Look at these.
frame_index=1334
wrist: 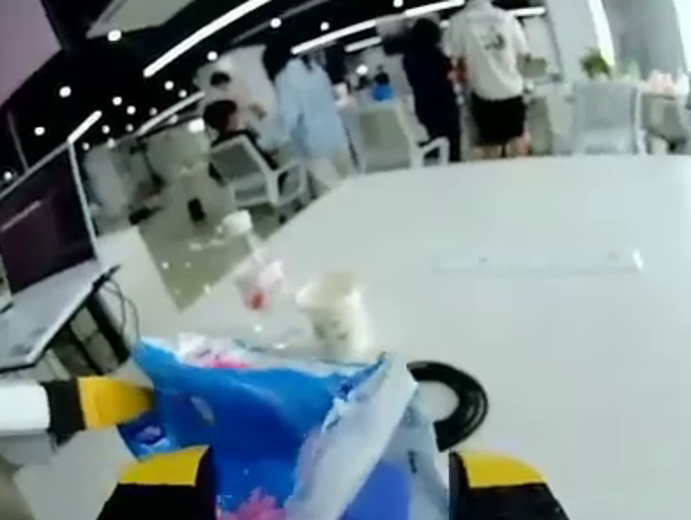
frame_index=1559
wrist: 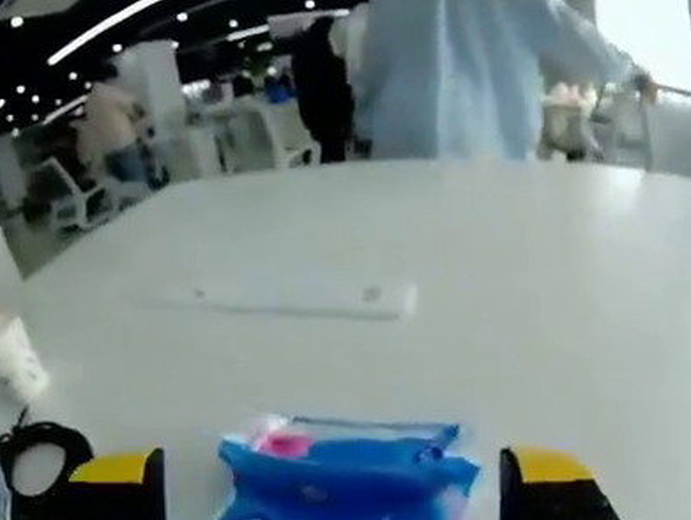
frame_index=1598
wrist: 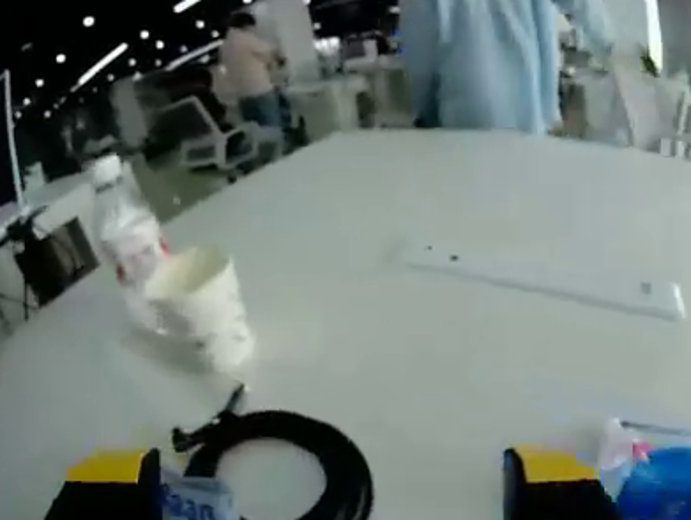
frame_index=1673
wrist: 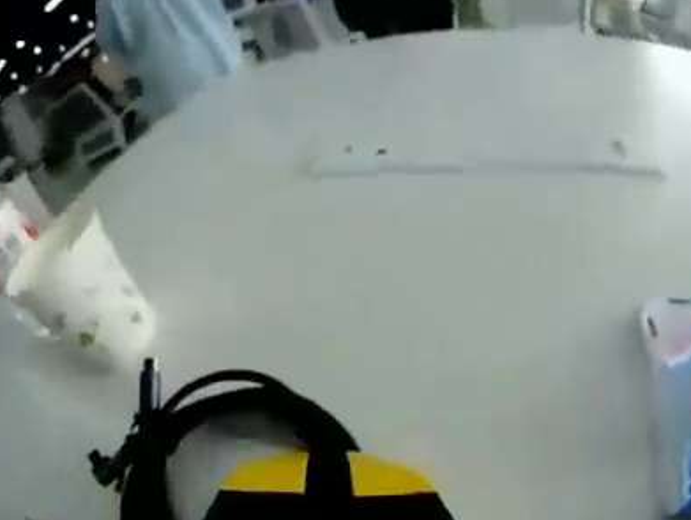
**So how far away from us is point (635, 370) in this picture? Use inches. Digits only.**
4.5

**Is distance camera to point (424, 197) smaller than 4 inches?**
No

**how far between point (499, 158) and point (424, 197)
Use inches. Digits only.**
2.8

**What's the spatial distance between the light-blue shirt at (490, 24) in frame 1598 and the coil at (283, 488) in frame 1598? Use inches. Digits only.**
41.7

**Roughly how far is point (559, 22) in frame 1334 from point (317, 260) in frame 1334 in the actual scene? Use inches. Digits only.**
213.3

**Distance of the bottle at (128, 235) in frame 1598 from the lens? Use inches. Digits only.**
11.0

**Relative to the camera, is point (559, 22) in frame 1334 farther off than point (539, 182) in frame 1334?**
Yes

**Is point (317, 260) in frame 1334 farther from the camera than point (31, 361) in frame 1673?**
Yes

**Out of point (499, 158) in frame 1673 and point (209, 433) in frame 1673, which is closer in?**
point (209, 433) in frame 1673

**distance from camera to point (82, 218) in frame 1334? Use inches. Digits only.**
21.1

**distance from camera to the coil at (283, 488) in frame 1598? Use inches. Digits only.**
7.1

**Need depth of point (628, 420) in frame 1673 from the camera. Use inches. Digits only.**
4.0

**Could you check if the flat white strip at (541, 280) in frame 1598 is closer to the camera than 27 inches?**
Yes

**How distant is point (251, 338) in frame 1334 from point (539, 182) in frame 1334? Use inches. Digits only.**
26.5

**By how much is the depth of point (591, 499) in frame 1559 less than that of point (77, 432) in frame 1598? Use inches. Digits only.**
6.5

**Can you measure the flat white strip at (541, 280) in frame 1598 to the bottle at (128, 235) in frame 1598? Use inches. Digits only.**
14.3

